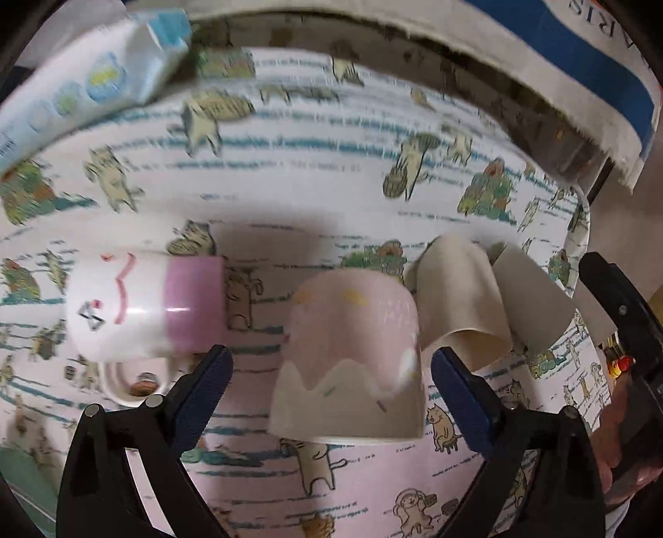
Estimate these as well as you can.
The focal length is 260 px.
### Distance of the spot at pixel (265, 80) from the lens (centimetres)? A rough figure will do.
13 centimetres.

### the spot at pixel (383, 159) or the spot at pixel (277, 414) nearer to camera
That's the spot at pixel (277, 414).

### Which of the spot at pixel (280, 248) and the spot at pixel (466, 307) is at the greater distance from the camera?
The more distant is the spot at pixel (280, 248).

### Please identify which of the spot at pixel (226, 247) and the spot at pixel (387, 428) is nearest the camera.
The spot at pixel (387, 428) is closer.

